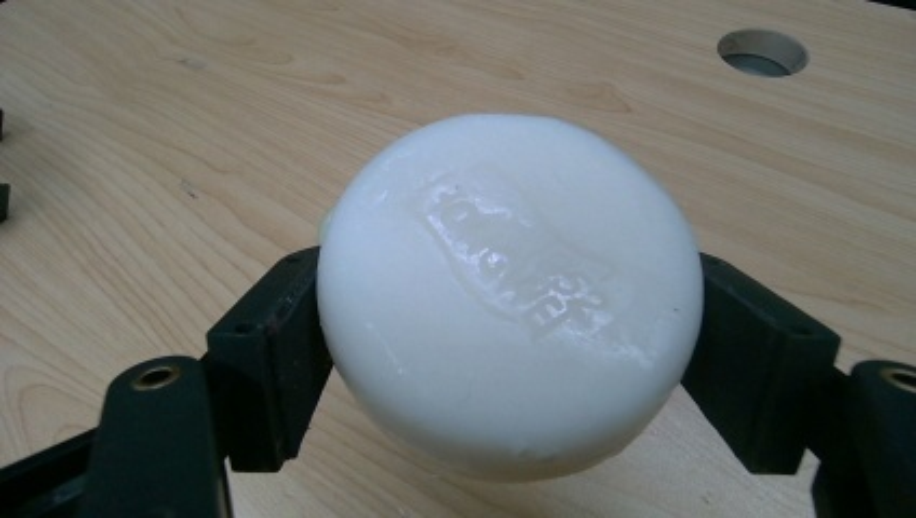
<question>Test: the round white soap width greater than 10 centimetres?</question>
<answer>No</answer>
<question>Tell me how far into the scene the round white soap sits, measured from the camera. Round it. Reply in plain English.</question>
<answer>7 centimetres, roughly.</answer>
